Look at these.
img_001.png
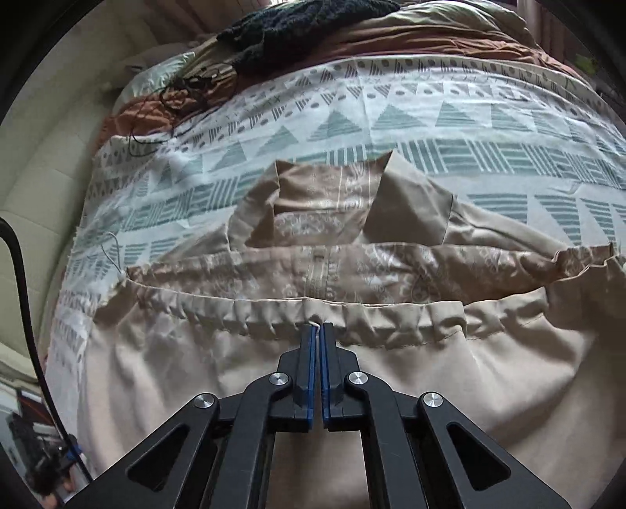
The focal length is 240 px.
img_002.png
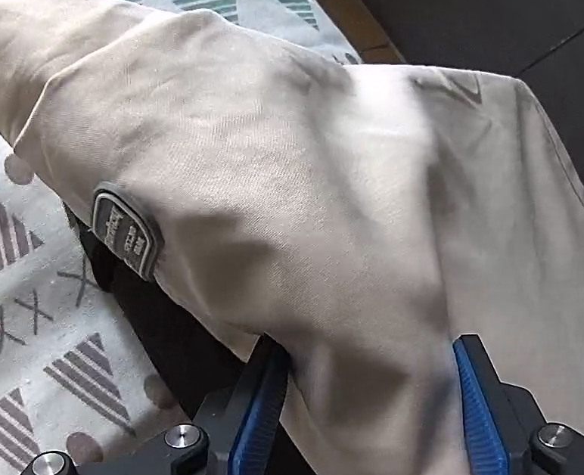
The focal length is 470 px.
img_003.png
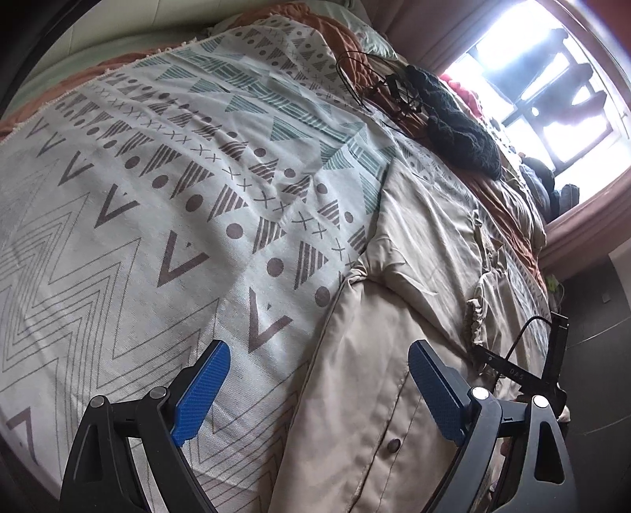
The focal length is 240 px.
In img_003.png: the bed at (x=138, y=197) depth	15.7 cm.
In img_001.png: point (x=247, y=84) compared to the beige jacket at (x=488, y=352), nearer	The beige jacket at (x=488, y=352).
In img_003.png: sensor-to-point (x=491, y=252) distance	51.1 cm.
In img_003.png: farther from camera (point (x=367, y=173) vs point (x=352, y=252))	Point (x=367, y=173).
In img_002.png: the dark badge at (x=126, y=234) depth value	10.3 cm.
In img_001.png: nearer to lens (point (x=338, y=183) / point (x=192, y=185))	Point (x=338, y=183).
